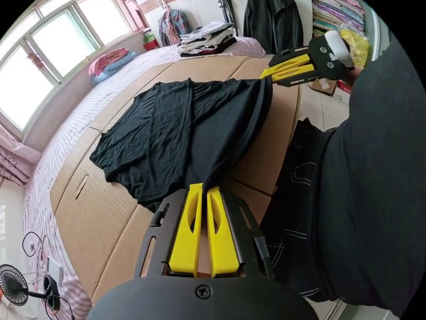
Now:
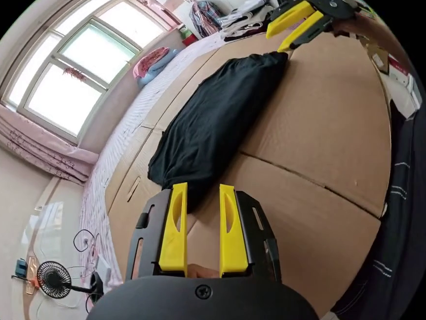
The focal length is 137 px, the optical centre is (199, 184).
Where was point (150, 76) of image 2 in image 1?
[104, 76]
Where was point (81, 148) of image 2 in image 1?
[25, 144]
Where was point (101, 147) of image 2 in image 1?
[44, 145]
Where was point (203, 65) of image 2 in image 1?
[157, 75]
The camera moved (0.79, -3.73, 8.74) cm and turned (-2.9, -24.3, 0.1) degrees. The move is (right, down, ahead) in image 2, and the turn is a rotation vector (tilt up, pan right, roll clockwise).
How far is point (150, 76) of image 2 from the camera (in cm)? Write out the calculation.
Match in image 1: (104, 76)
Lens distortion: too large to triangulate
Depth: about 160.5 cm
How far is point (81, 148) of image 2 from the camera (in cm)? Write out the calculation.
Match in image 1: (25, 144)
Lens distortion: too large to triangulate
Depth: about 175.3 cm
